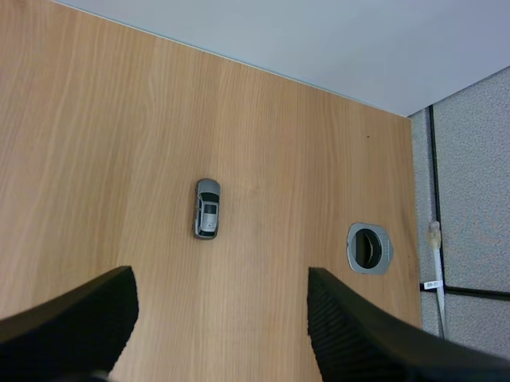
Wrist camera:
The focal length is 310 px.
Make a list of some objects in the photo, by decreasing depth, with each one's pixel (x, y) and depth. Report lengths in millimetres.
- white cable: [433, 236]; 397 mm
- silver toy car: [208, 191]; 339 mm

